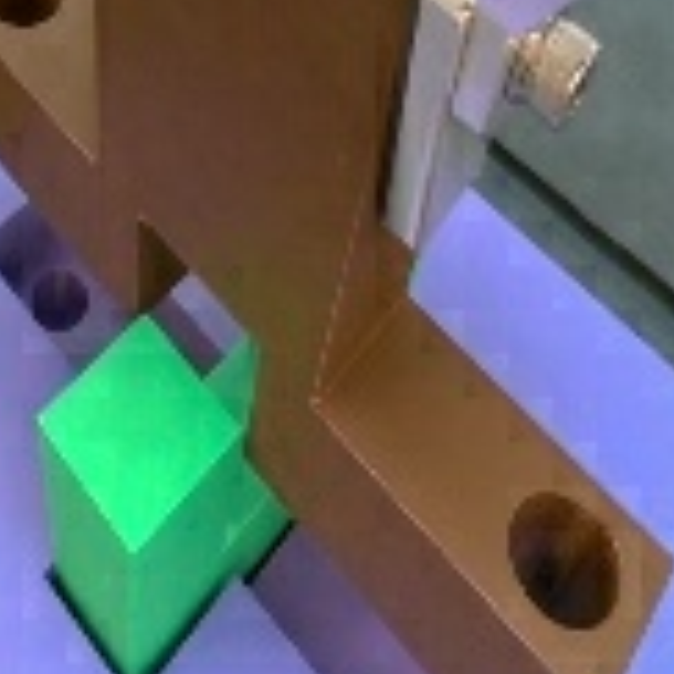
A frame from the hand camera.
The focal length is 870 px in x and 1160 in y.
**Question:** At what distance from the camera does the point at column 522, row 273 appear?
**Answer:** 28.5 centimeters

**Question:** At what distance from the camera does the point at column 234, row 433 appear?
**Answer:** 17.8 centimeters

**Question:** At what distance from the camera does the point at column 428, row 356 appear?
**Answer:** 17.0 centimeters

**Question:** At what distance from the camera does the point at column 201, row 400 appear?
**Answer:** 17.9 centimeters

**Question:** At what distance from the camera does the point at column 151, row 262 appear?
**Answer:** 18.8 centimeters

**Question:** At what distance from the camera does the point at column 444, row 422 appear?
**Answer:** 16.4 centimeters

